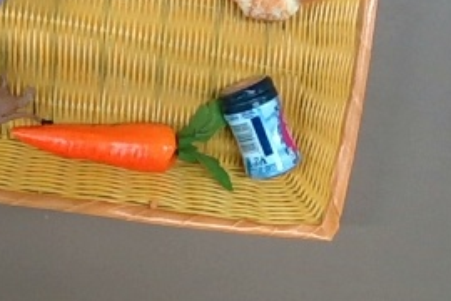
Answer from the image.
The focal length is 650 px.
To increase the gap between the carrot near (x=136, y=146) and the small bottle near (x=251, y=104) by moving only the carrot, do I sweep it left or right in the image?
left

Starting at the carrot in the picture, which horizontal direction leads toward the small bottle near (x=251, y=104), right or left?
right

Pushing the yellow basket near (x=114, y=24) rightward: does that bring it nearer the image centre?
yes

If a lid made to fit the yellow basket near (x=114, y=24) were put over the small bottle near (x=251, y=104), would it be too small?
no

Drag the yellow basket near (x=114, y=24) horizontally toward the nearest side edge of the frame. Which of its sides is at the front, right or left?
left

